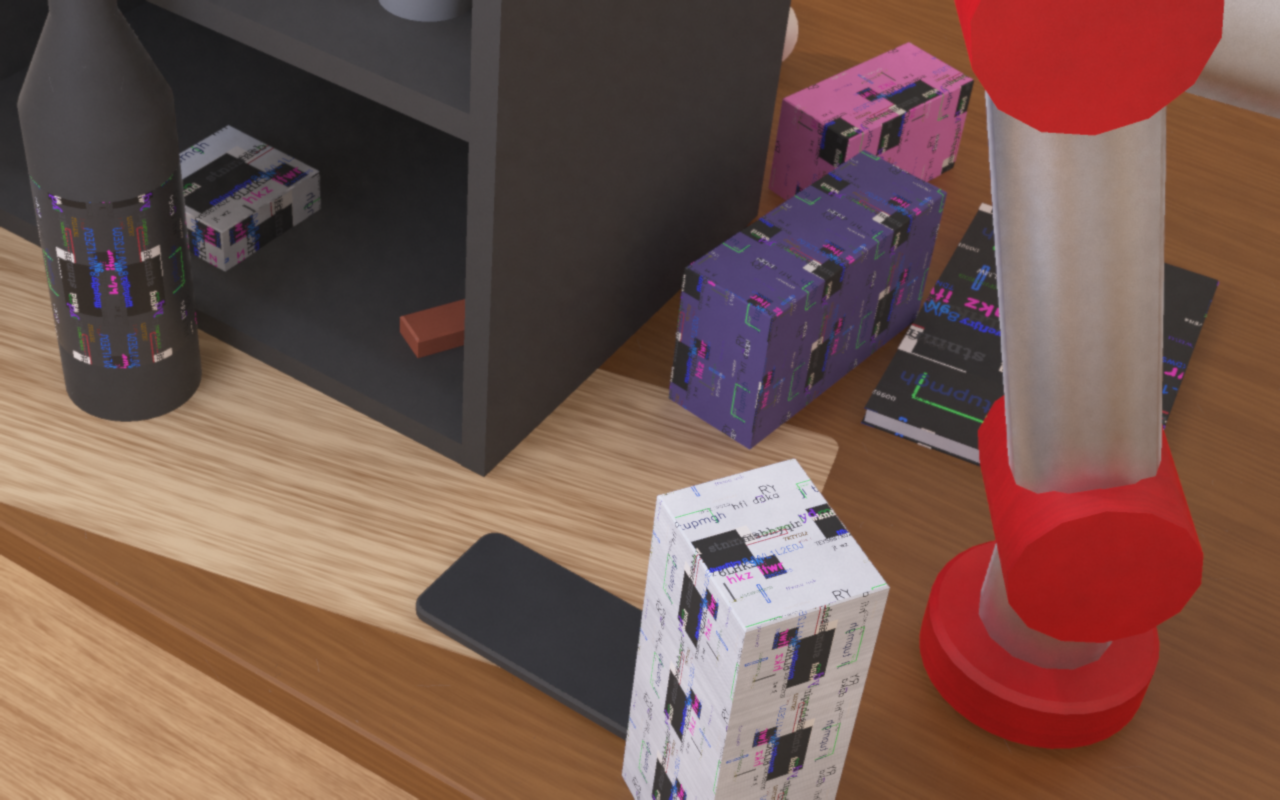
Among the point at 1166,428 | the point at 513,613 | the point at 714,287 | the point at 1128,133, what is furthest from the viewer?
the point at 1166,428

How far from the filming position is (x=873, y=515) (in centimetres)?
100.3

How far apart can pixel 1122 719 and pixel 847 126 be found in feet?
1.452

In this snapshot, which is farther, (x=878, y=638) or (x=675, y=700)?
(x=878, y=638)

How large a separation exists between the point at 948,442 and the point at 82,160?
49.8 centimetres

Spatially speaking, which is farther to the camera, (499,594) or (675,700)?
(499,594)

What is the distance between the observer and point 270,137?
1197mm

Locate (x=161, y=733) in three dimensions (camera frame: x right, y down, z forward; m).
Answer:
(-0.519, 0.362, 1.958)

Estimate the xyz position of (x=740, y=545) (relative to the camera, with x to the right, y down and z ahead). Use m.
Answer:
(0.040, 0.058, 0.715)

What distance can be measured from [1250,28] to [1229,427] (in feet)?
1.579

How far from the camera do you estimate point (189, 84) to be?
1236 millimetres

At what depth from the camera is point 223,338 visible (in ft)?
3.486

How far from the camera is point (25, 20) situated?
1.216m

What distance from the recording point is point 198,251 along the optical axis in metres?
1.093

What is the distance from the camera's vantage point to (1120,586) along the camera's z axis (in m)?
0.823

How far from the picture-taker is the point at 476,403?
0.966m

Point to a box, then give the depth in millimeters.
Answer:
(803, 296), 985 millimeters

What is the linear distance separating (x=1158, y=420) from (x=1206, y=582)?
0.722 ft
